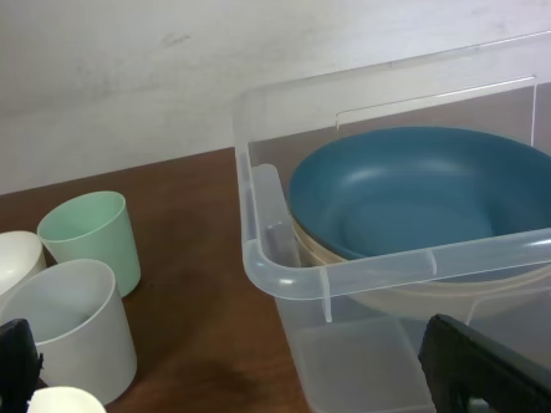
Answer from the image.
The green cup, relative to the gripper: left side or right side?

I'm going with left.

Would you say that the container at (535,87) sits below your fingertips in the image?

No.

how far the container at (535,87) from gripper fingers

That's about 0.434 m.

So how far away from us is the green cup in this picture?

Approximately 0.329 m.

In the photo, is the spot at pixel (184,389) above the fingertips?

No.

